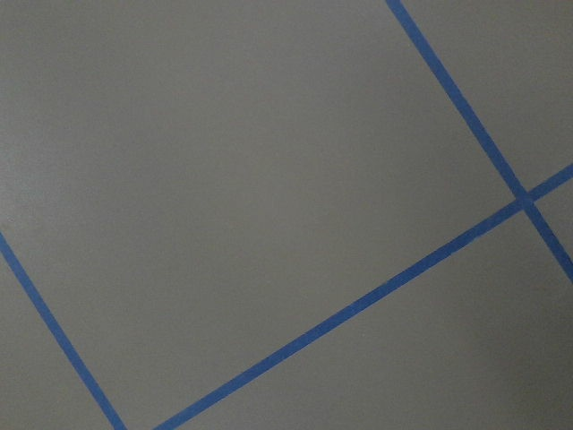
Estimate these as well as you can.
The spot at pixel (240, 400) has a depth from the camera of 14 inches.
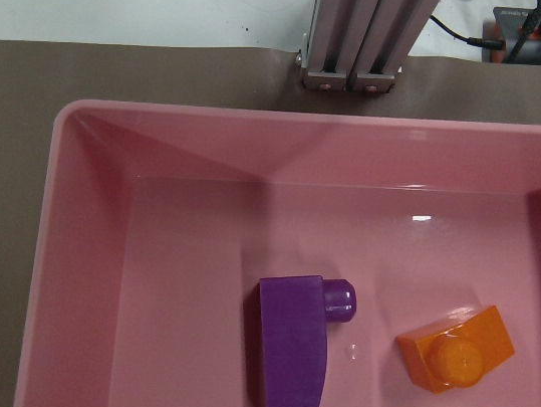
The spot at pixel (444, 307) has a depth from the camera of 12 inches.
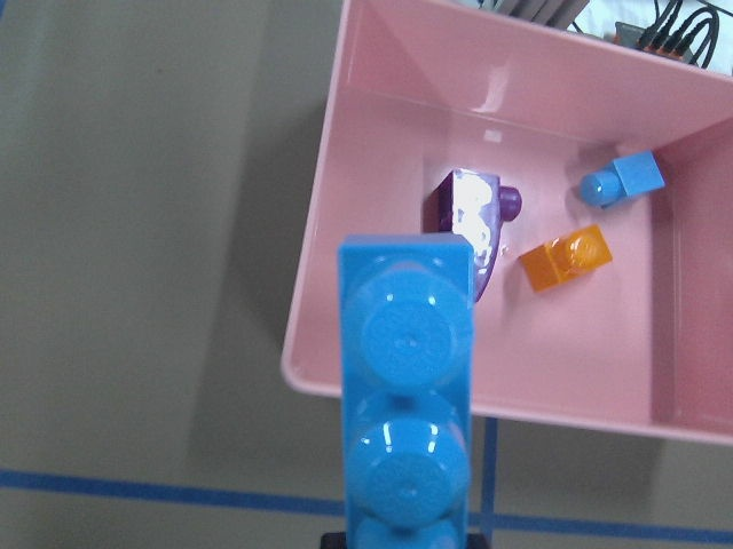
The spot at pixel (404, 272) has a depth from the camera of 4 inches.
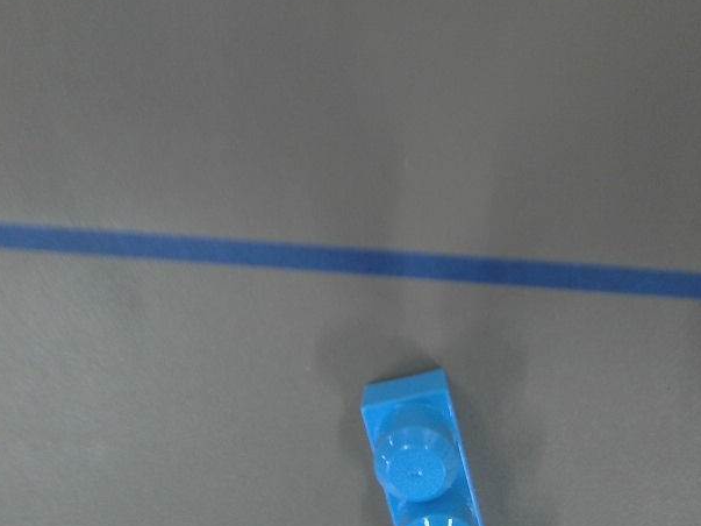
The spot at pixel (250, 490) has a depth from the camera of 8 inches.
